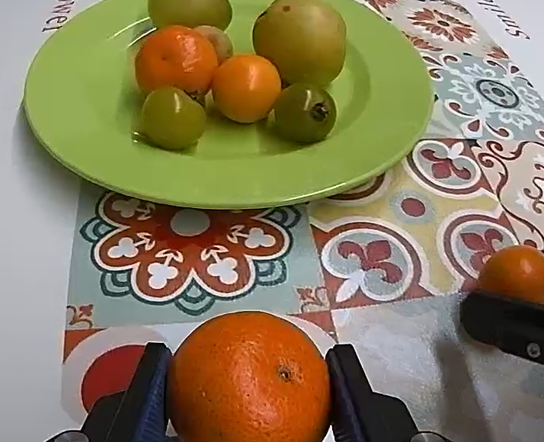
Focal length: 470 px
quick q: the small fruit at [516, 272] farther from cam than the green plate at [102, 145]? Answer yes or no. no
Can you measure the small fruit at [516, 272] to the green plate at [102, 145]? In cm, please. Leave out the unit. 17.7
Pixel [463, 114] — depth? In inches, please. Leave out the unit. 10.1
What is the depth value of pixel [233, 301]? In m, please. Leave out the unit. 0.171
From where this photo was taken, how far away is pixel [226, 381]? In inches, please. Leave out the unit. 3.6
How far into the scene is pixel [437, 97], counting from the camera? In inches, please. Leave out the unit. 10.3
